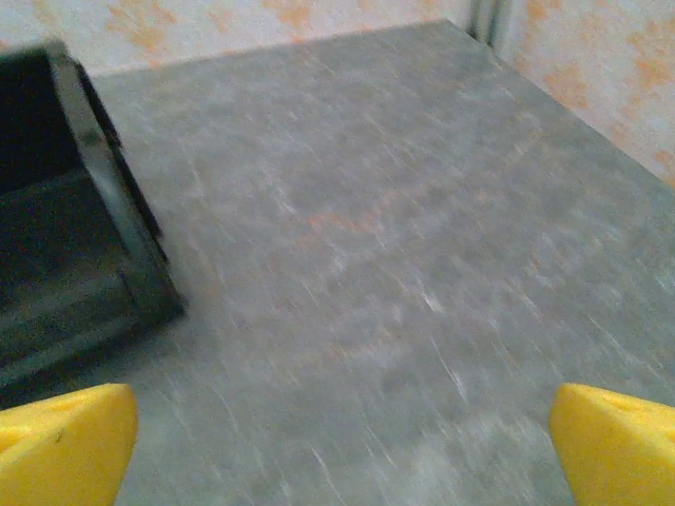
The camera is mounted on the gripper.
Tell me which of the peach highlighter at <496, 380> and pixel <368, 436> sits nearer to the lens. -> not in this picture
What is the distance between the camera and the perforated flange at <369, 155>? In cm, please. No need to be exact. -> not in this picture
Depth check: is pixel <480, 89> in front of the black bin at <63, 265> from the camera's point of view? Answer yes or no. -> no
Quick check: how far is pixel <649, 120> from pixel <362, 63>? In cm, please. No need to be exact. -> 24
